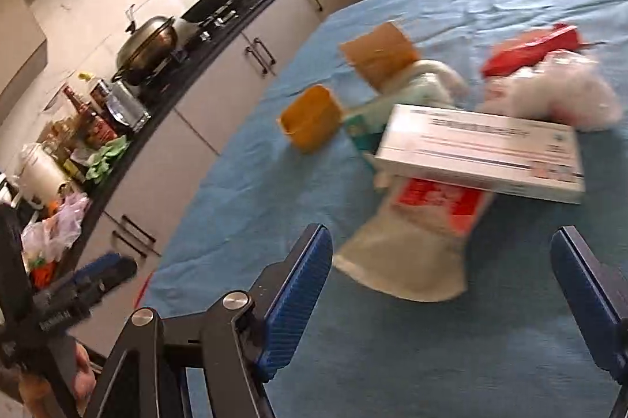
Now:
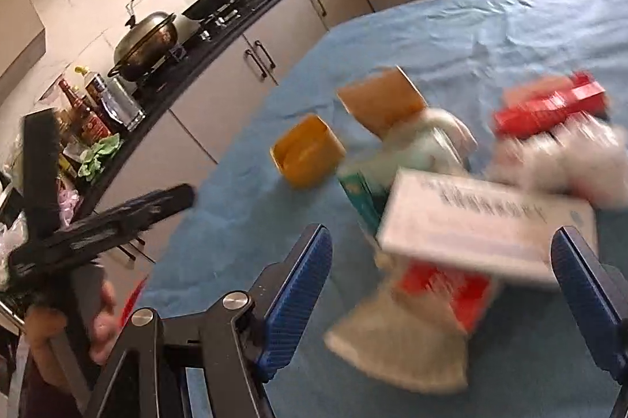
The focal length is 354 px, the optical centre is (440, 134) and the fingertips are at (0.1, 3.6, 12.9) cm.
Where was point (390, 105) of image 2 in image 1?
[387, 52]
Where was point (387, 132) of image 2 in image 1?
[385, 84]
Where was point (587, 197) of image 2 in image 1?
[568, 121]
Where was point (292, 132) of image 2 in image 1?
[297, 101]
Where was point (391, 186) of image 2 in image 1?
[389, 118]
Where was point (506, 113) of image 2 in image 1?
[492, 60]
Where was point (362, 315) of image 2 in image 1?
[364, 234]
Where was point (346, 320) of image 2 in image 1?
[350, 242]
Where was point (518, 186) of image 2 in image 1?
[504, 115]
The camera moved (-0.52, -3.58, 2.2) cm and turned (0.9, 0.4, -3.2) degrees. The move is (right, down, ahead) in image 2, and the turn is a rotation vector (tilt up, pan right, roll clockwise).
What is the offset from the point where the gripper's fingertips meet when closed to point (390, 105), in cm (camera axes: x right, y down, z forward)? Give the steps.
Match in image 1: (387, 52)
Lens distortion: small
With the camera's turn undone = (387, 52) rotated by (-0.9, -0.4, 3.2) degrees = (389, 55)
Parallax in y = 55 - 105 = -50 px
Pixels from centre = 55 - 134 = -79 px
Depth = (focal length · move down - pixels from centre · move ahead) / parallax = (354 · (-3.58) - (-79) · 2.2) / (-50) = (-1267.32 - (-173.8)) / (-50) = -1093.52 / (-50) = 21.9 cm
Right of the camera = (x - centre x) · depth / focal length = (390 - 440) · 21.9 / 354 = -3.1 cm
Down from the camera = (y - centre y) · depth / focal length = (105 - 134) · 21.9 / 354 = -1.8 cm
Offset = (right, down, depth) - fingertips = (-3.1, -1.8, 21.9) - (0.1, 3.6, 12.9) = (-3.2, -5.4, 9.0) cm
If I closed now, would that point be between the fingertips? no
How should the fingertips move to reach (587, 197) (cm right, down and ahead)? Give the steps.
Match in image 1: (568, 121)
Lens distortion: too large to triangulate
Depth by eye ≈ 18.5 cm
Right of the camera ≈ 8.3 cm
Down from the camera ≈ 3.5 cm
Offset = (right, down, depth) - fingertips = (8.3, 3.5, 18.5) - (0.1, 3.6, 12.9) = (8.2, -0.1, 5.6) cm
If I closed now, would that point be between the fingertips? no
